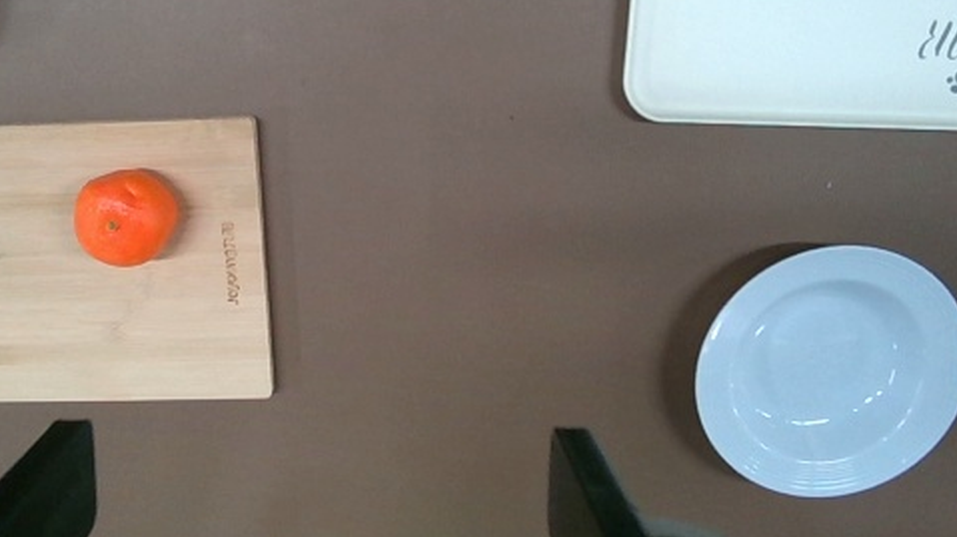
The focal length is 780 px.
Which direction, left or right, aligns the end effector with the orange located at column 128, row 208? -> Left.
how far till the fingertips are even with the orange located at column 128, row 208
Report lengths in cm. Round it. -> Approximately 41 centimetres.
